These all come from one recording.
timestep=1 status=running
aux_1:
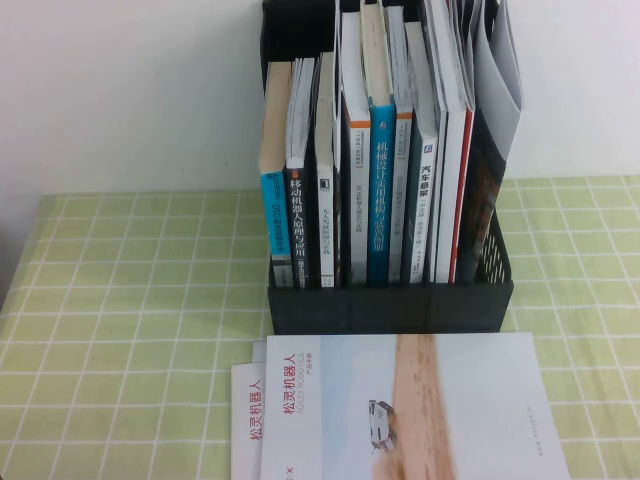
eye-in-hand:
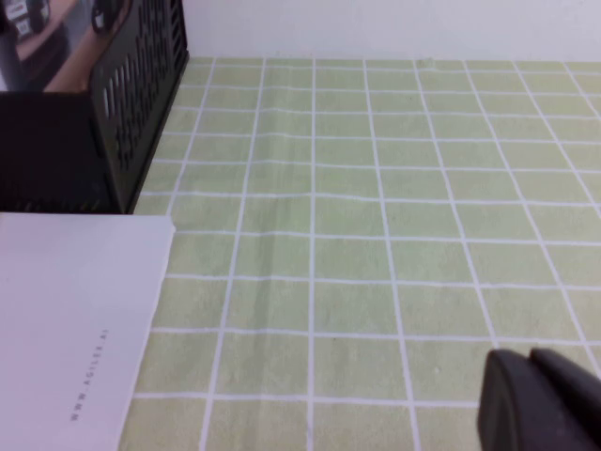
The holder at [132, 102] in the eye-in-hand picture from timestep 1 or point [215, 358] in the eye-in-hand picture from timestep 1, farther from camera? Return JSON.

{"answer": "holder at [132, 102] in the eye-in-hand picture from timestep 1"}

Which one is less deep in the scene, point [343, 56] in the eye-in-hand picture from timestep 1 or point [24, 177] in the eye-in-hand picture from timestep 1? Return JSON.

{"answer": "point [24, 177] in the eye-in-hand picture from timestep 1"}

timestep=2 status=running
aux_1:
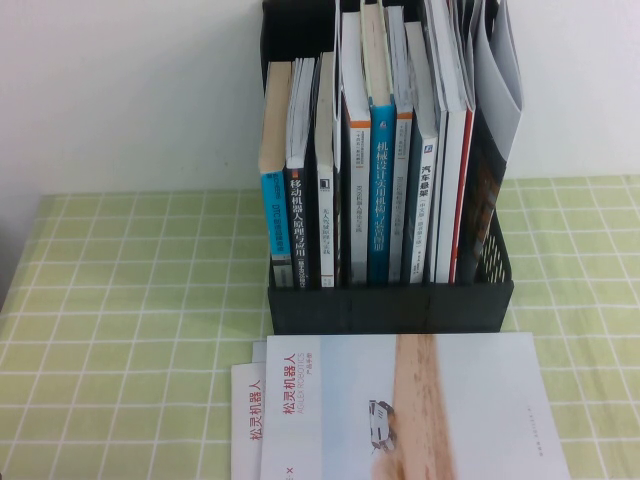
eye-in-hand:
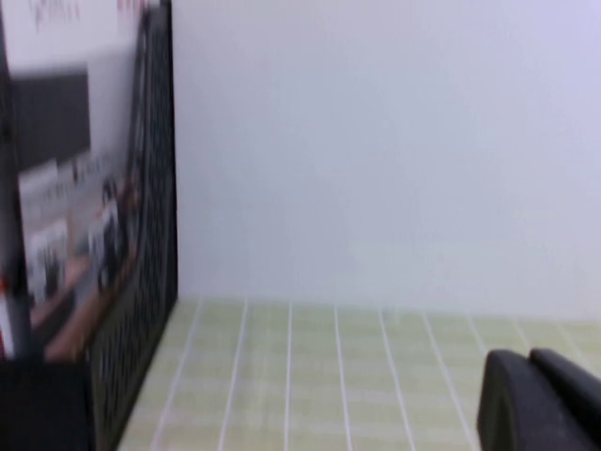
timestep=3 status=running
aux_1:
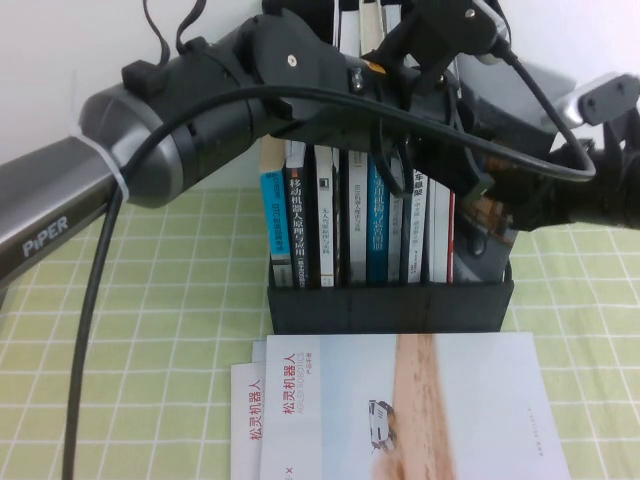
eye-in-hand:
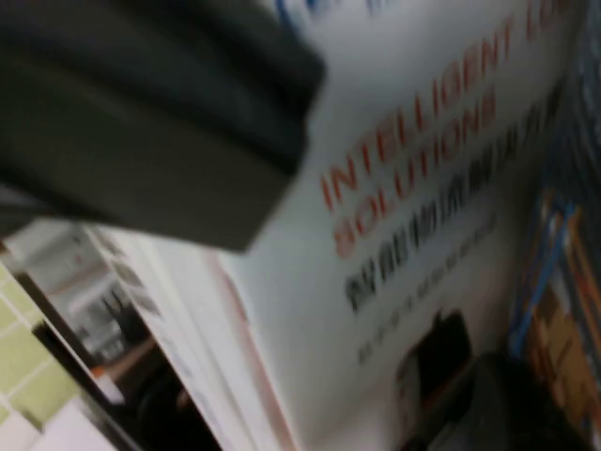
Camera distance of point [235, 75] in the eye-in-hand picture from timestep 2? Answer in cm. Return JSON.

{"answer_cm": 51.4}

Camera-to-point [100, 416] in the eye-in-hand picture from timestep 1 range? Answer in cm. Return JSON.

{"answer_cm": 25.7}

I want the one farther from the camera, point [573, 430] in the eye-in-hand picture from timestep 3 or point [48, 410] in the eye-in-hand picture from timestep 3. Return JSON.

{"answer": "point [48, 410] in the eye-in-hand picture from timestep 3"}

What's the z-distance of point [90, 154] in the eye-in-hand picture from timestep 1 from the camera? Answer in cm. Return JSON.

{"answer_cm": 31.9}

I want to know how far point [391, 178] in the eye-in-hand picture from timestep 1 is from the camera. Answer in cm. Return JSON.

{"answer_cm": 40.5}

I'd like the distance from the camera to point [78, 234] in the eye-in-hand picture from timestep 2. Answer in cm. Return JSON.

{"answer_cm": 36.1}

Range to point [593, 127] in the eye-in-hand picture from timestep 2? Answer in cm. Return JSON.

{"answer_cm": 53.5}

